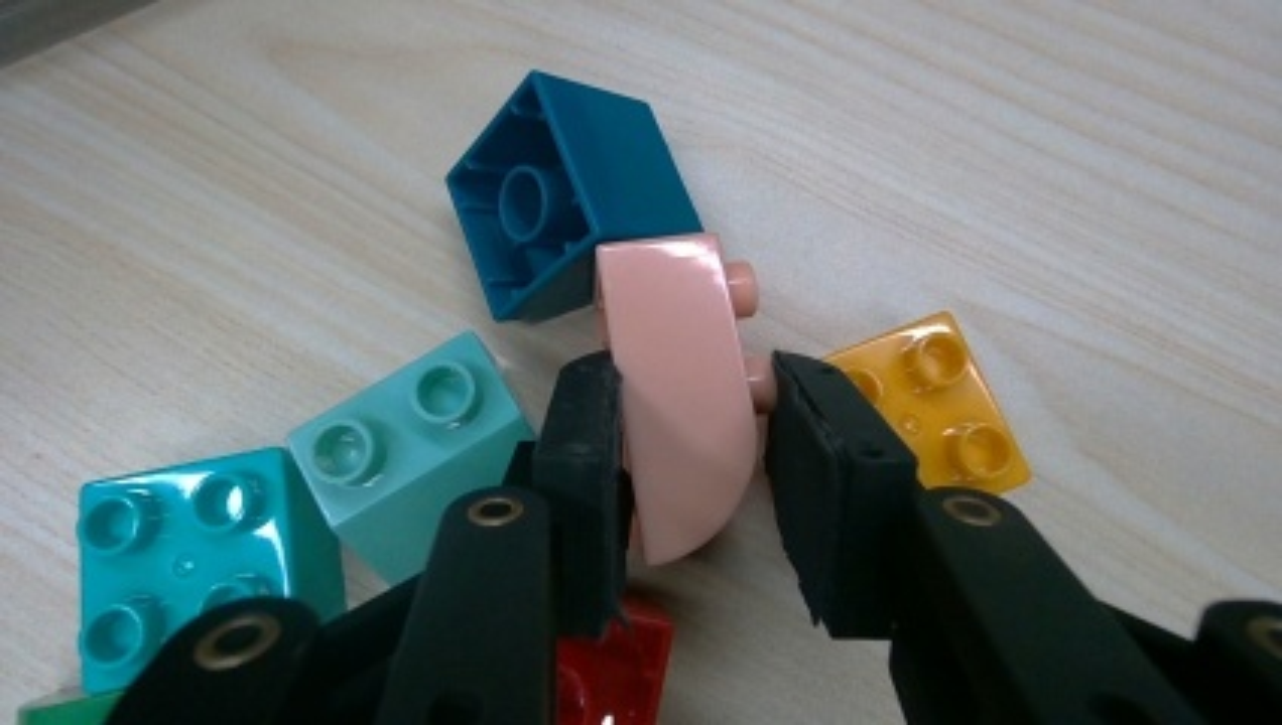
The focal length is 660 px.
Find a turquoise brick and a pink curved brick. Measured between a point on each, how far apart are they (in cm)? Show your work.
Turquoise brick: at (406, 445), depth ≈ 9.5 cm
Pink curved brick: at (669, 300), depth ≈ 9.0 cm
Offset in the image plane ≈ 4.3 cm
Depth offset = 9.5 − 9.0 = 0.5 cm
Straight-line distance = √(offset in the image plane² + depth offset²) = √(4.3² + 0.5²) = 4.3 cm
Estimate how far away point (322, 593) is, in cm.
10.9
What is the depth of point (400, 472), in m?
0.094
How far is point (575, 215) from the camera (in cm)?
10.3
